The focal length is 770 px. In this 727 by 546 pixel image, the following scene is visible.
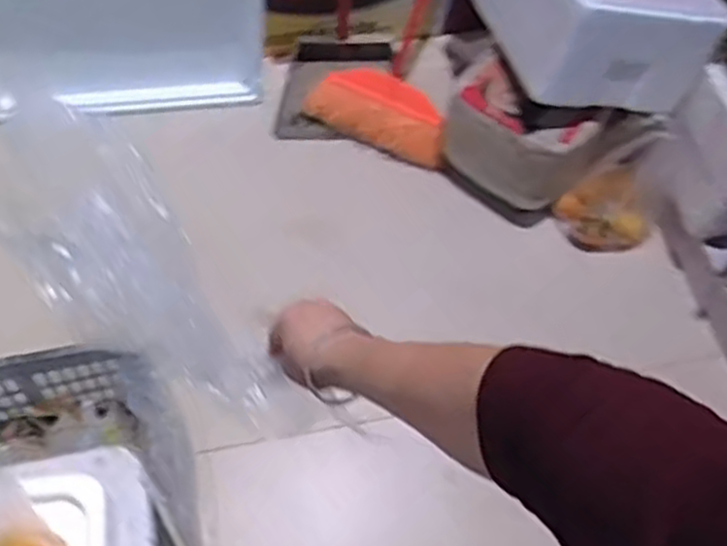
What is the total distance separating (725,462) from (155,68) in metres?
1.511

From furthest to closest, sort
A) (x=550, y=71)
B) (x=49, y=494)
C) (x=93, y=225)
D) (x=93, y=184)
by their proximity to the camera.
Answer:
(x=93, y=184) > (x=550, y=71) > (x=93, y=225) > (x=49, y=494)

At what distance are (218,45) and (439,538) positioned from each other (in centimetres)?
103.9

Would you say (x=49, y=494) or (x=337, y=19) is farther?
(x=337, y=19)

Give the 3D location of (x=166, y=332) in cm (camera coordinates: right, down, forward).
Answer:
(-16.8, 5.1, 64.5)

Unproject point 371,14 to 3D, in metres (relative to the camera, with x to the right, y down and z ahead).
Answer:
(0.013, -0.557, 1.677)

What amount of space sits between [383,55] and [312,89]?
206 mm

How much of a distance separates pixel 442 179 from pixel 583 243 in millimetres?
331

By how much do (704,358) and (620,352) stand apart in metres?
0.164

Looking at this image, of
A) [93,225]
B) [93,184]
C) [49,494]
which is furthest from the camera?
[93,184]

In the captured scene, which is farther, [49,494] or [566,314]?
[566,314]

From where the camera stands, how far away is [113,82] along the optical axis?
5.233ft

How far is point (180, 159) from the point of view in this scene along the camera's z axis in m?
1.582

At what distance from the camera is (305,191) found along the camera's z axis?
5.562ft

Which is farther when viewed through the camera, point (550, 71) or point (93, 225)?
point (550, 71)

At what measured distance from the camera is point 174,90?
156.7 centimetres

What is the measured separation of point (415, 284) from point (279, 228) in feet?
1.090

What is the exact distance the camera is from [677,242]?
1670 millimetres

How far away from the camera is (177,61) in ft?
5.226

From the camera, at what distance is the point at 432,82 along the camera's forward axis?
1.843 m

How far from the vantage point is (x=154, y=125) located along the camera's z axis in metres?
1.570

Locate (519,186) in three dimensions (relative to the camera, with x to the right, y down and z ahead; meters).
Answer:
(0.308, -0.174, 1.587)

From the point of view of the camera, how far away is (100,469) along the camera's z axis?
0.515m
